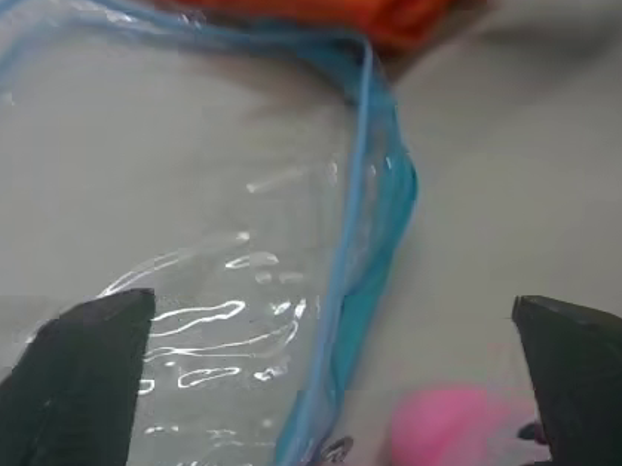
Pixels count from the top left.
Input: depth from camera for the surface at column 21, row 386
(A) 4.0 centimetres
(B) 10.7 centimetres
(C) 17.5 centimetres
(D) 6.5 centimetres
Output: (D) 6.5 centimetres
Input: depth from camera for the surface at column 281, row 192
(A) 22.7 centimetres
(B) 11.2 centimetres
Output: (A) 22.7 centimetres
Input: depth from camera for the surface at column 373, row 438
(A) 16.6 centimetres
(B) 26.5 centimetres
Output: (A) 16.6 centimetres
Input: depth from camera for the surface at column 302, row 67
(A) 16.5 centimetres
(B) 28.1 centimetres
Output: (B) 28.1 centimetres
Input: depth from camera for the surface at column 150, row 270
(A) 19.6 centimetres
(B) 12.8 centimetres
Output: (A) 19.6 centimetres
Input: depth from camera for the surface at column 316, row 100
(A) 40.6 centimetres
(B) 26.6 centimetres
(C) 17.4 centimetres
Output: (B) 26.6 centimetres
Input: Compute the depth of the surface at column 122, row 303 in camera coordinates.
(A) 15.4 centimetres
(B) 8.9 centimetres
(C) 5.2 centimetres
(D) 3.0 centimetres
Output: (B) 8.9 centimetres
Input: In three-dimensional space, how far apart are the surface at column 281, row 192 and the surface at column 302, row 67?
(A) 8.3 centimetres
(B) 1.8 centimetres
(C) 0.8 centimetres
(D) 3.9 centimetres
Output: (A) 8.3 centimetres
